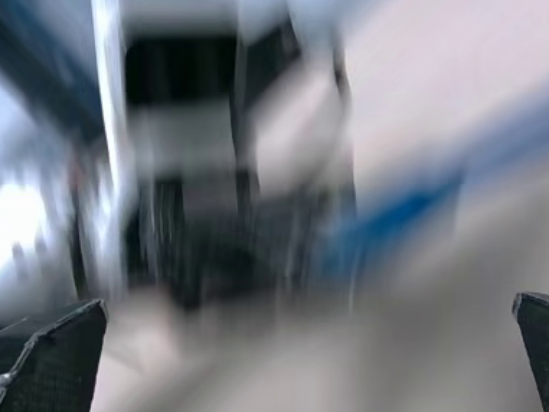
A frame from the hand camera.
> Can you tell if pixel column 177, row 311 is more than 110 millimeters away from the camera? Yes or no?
Yes
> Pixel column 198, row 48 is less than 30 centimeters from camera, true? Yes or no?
Yes
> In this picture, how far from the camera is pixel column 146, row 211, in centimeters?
17.9
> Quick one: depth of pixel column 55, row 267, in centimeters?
24.6
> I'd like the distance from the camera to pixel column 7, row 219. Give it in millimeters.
249
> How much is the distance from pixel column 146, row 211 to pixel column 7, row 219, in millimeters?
105
